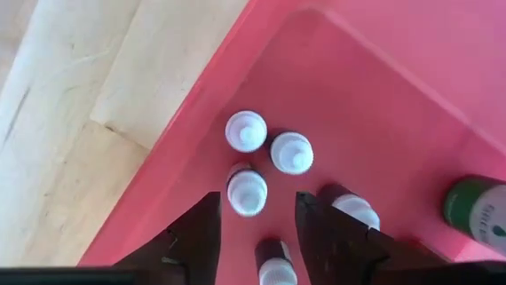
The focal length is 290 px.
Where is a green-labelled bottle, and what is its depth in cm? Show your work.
Pixel: (486, 211)
Endpoints: (479, 243), (495, 180)
Apparent span = √((495 - 479)² + (243 - 180)²) = 65 px
True span ≈ 3.2 cm
Depth = focal length × true span / apparent span = 290 × 3.2 / 65 = 14.3 cm
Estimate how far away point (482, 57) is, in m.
0.153
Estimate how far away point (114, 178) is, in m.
0.160
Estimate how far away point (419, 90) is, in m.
0.155
